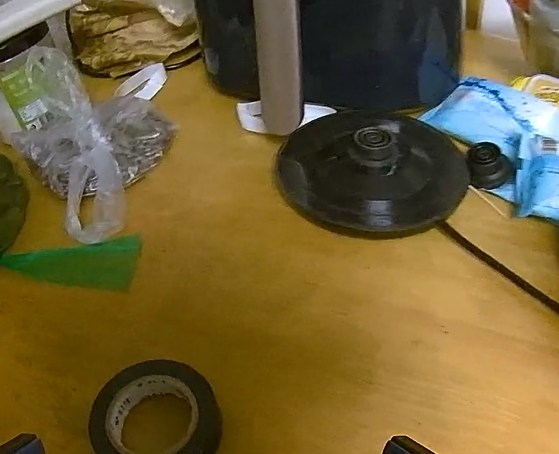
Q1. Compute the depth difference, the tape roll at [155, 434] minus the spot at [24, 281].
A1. Roughly -0.091m

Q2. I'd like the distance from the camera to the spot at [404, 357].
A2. Roughly 0.283m

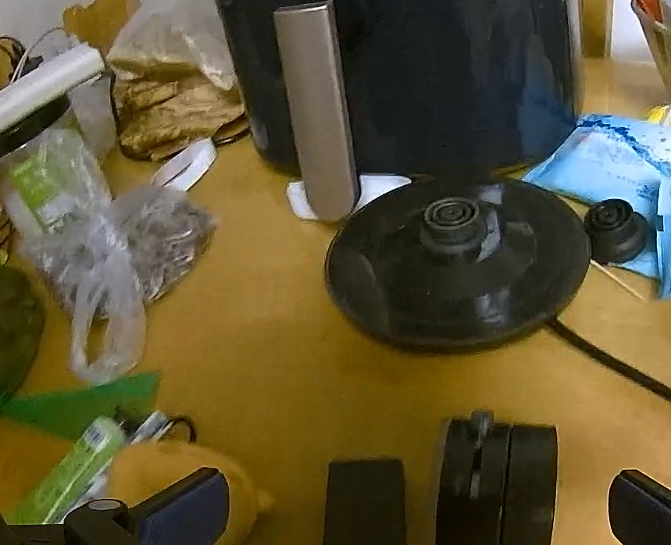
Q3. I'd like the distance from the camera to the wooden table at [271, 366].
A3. Roughly 0.295m

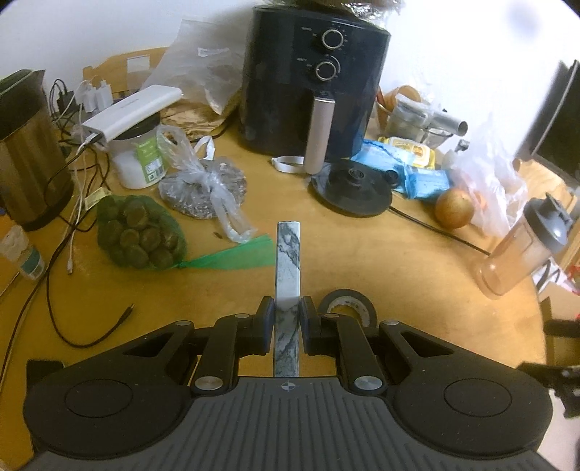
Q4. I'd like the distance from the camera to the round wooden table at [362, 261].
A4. Roughly 0.323m

